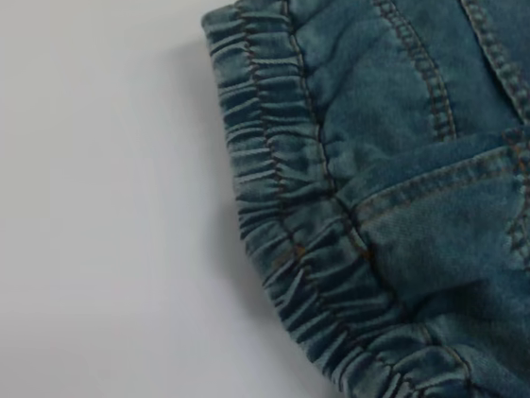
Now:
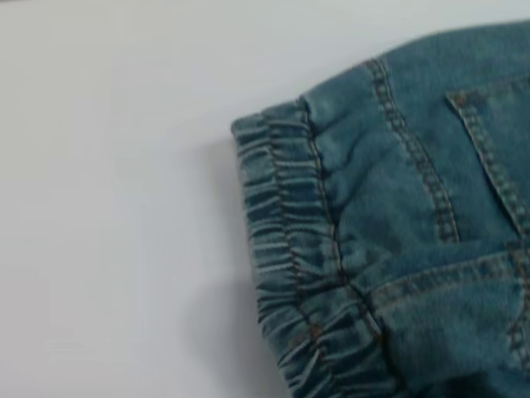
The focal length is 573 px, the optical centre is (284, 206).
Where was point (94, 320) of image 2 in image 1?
[75, 238]
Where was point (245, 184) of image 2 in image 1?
[219, 86]
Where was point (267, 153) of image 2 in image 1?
[243, 50]
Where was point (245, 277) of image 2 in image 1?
[229, 188]
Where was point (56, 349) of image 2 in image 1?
[37, 268]
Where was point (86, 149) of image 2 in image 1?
[52, 62]
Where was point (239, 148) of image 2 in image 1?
[212, 47]
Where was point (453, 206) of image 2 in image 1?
[448, 93]
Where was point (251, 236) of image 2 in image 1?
[229, 143]
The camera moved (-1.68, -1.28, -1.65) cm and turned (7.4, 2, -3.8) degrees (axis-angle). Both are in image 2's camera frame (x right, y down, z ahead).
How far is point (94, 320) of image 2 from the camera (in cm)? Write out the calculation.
In image 1: (75, 238)
Lens distortion: small
With the camera's turn undone = (75, 238) rotated by (-7.4, -2, 3.8) degrees = (45, 299)
Parallax in x = 45 − 94 = -49 px
Pixels from centre = 45 − 284 = -239 px
Depth = (focal length × move right − pixels from centre × move ahead) / parallax = (573 × (-1.68) − (-239) × (-1.65)) / (-49) = (-962.64 − 394.35) / (-49) = -1356.99 / (-49) = 27.7 cm
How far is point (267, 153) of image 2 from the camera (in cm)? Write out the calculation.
In image 1: (243, 50)
Lens distortion: small
With the camera's turn undone = (243, 50) rotated by (-7.4, -2, 3.8) degrees = (232, 124)
Parallax in x = 232 − 267 = -35 px
Pixels from centre = 232 − 284 = -52 px
Depth = (focal length × move right − pixels from centre × move ahead) / parallax = (573 × (-1.68) − (-52) × (-1.65)) / (-35) = (-962.64 − 85.8) / (-35) = -1048.44 / (-35) = 30.0 cm
